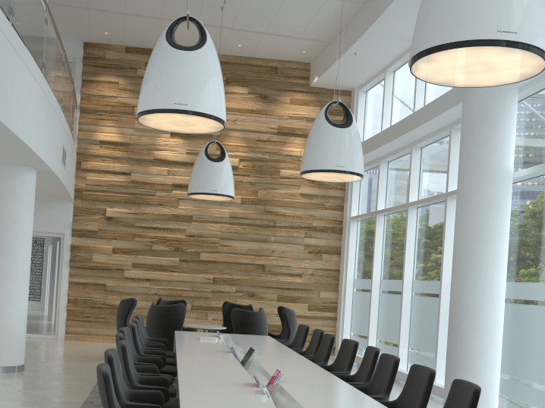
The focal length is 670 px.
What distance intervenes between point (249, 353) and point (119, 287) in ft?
26.7

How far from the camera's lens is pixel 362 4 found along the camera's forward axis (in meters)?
12.6

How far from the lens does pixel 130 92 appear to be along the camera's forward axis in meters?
15.5

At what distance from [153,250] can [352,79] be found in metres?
5.81

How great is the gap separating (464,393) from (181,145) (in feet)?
38.1

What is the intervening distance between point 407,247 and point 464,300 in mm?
4047

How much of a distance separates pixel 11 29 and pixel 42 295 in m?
8.74

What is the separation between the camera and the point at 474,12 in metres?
4.25

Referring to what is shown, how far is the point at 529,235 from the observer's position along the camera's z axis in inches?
338

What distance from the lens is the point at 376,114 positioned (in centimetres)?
1501

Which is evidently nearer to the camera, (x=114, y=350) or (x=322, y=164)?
(x=114, y=350)

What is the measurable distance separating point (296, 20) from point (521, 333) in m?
7.73

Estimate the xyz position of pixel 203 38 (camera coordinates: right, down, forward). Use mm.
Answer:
(-669, -1577, 6662)

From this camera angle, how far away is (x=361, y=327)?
1450 centimetres

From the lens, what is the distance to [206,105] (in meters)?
6.40

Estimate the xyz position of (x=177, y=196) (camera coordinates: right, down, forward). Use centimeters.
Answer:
(-216, -16, 1531)

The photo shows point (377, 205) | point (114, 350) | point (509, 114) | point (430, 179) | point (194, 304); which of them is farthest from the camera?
point (194, 304)

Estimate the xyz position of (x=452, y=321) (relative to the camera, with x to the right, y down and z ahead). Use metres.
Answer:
(2.25, 1.47, 8.37)

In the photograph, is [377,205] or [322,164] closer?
[322,164]

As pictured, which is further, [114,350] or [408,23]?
[408,23]

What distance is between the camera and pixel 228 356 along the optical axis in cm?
728

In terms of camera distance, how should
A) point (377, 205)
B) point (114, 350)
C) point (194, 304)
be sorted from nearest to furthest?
point (114, 350)
point (377, 205)
point (194, 304)

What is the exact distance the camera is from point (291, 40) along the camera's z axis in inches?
577
